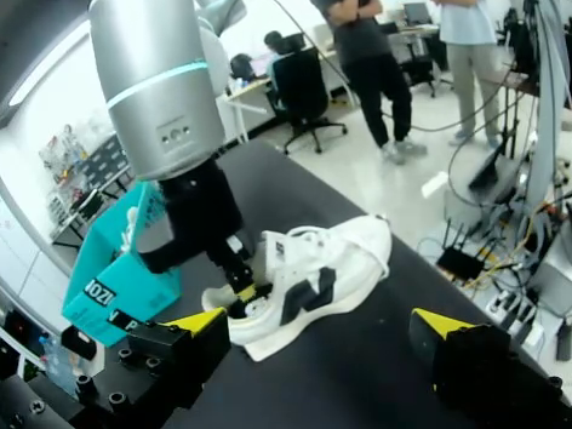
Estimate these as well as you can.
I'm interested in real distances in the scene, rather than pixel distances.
1. Distance from point x=160, y=110 to point x=263, y=335?
Point x=263, y=335 and point x=160, y=110 sit about 0.28 m from each other.
2. How far into the scene is point x=160, y=110, counting from the camera?
The camera sees point x=160, y=110 at a depth of 0.16 m.
3. how far away is point x=424, y=171 from the camera in this shot
Looking through the camera, point x=424, y=171 is about 1.56 m away.
